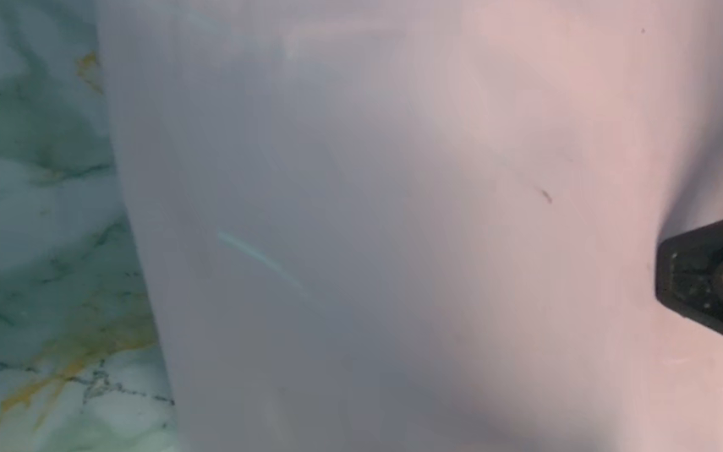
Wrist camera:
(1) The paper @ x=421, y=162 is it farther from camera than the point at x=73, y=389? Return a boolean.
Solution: false
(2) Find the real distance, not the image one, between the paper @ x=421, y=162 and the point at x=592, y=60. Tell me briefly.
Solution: Approximately 38 mm.
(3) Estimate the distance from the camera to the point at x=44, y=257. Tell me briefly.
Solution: Approximately 139 mm.
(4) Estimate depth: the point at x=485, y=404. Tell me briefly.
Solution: Somewhere near 92 mm.
